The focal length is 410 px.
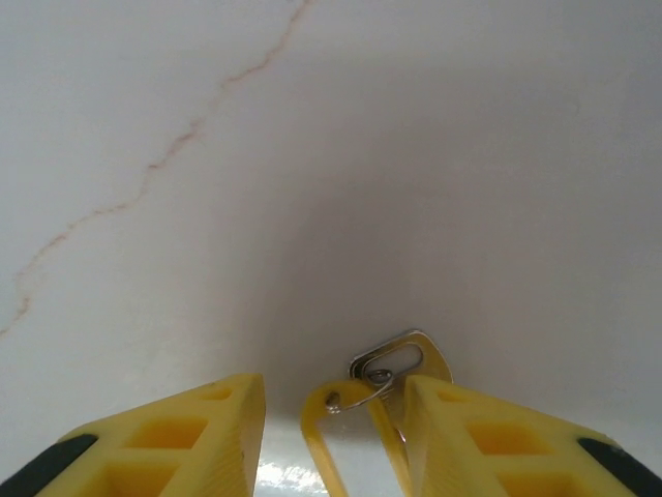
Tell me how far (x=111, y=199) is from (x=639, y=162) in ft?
0.428

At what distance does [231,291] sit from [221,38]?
0.063 metres

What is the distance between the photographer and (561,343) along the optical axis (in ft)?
0.326

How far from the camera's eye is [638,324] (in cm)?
9.8

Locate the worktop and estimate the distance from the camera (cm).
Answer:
[310,155], 10.0 cm

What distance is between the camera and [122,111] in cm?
10.2

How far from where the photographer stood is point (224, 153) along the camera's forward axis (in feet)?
0.333

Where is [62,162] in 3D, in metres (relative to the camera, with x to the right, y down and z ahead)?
(-0.069, -0.022, 0.104)

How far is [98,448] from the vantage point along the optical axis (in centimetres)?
6.1

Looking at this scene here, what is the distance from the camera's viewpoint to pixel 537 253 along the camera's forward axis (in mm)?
98

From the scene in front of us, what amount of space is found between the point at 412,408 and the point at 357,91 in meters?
0.074

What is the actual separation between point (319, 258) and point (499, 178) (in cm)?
4.8

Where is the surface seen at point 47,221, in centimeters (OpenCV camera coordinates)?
(-7.4, -0.7, 10.5)

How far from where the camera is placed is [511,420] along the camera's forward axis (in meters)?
0.071

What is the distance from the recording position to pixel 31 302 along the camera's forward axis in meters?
0.107
